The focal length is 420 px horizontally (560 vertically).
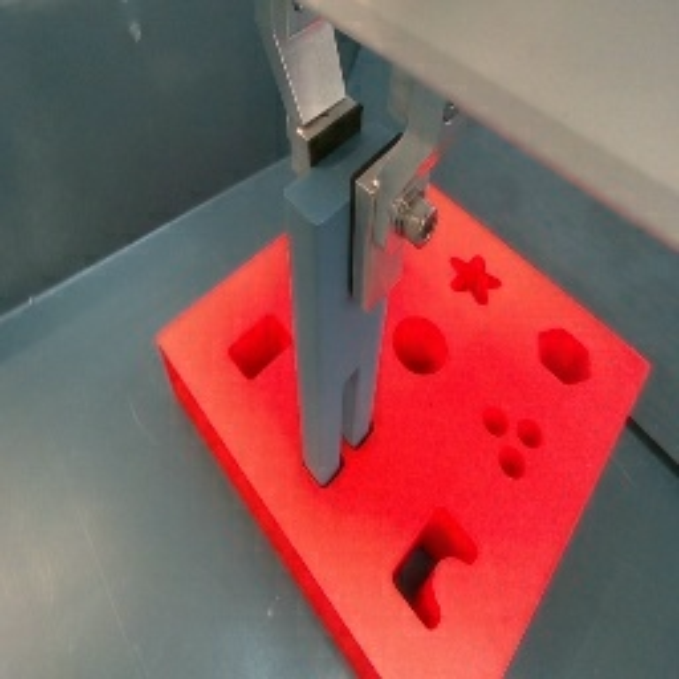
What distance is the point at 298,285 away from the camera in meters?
0.141

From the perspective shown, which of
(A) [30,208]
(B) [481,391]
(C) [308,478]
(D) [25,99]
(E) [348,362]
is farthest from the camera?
(A) [30,208]

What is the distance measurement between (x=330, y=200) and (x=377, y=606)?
0.481 feet

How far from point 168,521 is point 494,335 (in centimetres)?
22.8

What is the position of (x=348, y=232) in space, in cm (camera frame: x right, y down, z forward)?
(0.5, -2.5, 13.0)

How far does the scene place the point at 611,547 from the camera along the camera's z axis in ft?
0.865

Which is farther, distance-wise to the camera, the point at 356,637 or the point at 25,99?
the point at 25,99

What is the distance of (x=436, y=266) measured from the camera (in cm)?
30.1

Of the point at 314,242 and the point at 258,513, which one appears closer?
the point at 314,242

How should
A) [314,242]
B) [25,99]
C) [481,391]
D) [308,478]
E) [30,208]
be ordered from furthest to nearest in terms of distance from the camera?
1. [30,208]
2. [25,99]
3. [481,391]
4. [308,478]
5. [314,242]

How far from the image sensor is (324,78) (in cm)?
12.7

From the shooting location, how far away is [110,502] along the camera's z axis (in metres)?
0.260

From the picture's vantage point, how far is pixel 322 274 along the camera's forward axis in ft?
0.430

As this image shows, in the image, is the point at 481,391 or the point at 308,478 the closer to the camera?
the point at 308,478

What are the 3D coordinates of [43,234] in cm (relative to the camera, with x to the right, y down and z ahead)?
(-22.4, -6.1, 31.9)

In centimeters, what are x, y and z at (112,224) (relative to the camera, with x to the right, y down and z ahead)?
(-18.6, -7.4, 34.9)

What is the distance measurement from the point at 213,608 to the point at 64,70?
0.293 metres

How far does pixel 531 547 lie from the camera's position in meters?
0.210

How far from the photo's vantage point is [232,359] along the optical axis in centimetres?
26.3

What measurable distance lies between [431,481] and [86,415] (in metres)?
0.235

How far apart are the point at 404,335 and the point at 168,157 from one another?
9.33 inches

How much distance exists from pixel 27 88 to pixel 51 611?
0.839ft

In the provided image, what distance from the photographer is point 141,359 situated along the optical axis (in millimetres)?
310
